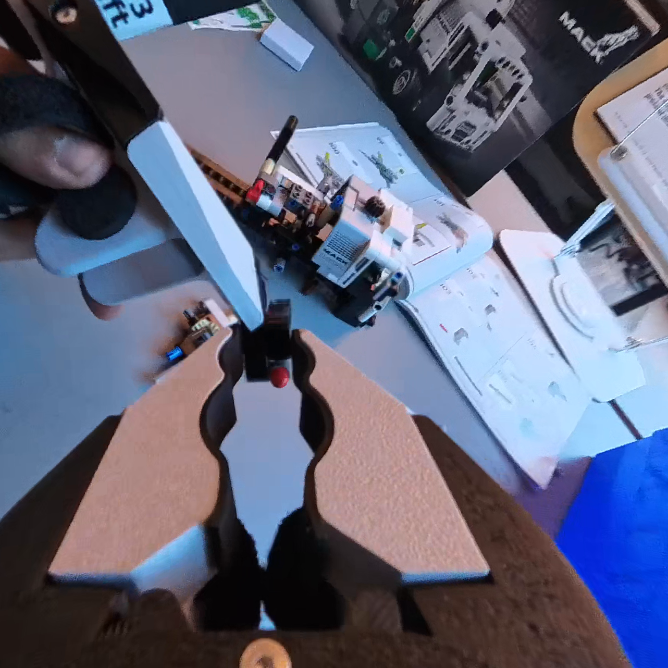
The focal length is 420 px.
[INFO] the spot at pixel (425, 162) camera distance (m): 0.544
[INFO] the spot at pixel (290, 536) camera distance (m): 0.215
[INFO] the spot at pixel (54, 444) camera distance (m): 0.173
